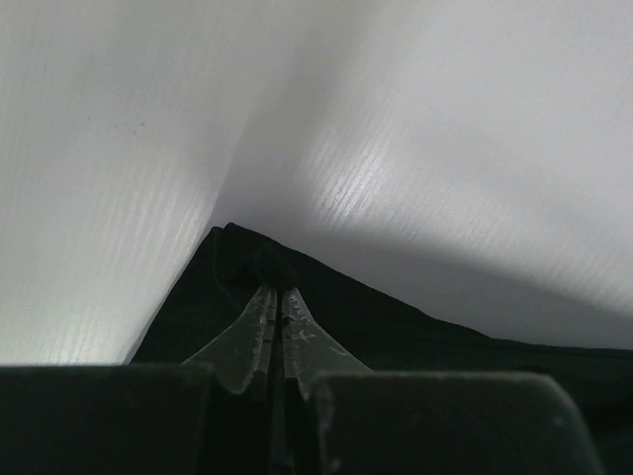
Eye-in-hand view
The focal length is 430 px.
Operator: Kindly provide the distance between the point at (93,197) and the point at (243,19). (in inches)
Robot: 4.2 inches
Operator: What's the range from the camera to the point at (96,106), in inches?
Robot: 7.2 inches
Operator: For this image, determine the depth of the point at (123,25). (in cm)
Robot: 17.2 centimetres
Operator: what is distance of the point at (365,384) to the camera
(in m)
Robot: 0.033 metres
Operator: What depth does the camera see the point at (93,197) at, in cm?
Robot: 19.5 centimetres
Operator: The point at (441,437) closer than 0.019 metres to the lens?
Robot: No
